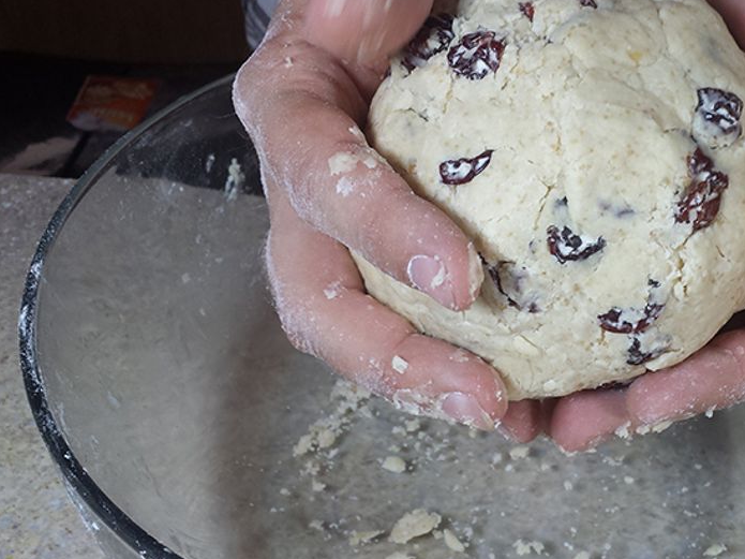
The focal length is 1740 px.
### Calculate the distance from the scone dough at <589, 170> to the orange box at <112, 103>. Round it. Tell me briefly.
Around 73 cm.

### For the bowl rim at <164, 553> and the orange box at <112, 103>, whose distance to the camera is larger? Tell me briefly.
The orange box is further away.

